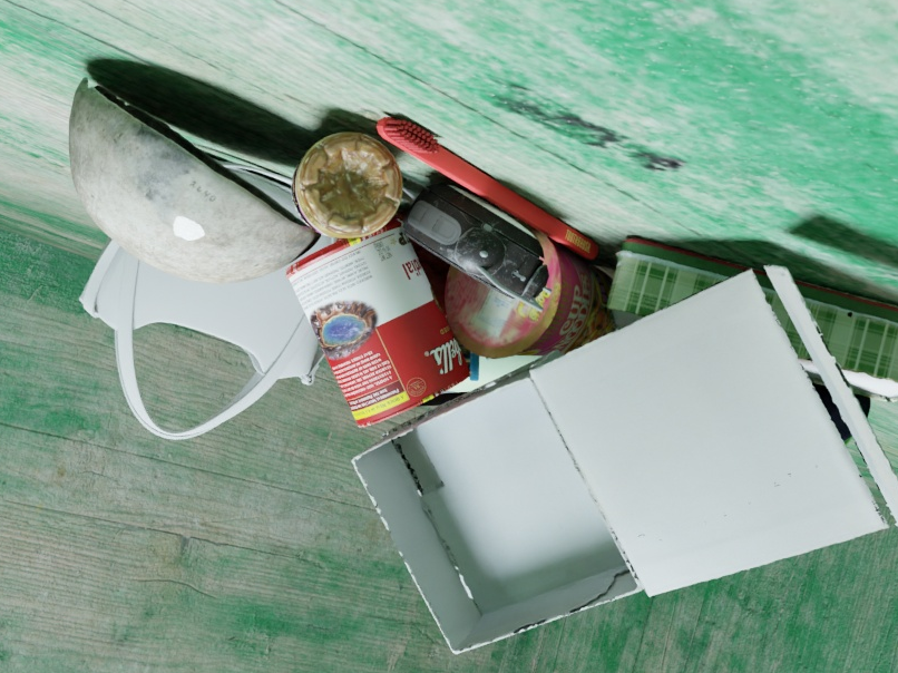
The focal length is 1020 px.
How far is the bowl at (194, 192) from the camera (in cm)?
66.8
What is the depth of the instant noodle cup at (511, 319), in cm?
73.3
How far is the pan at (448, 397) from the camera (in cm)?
75.8
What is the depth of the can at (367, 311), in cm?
69.2
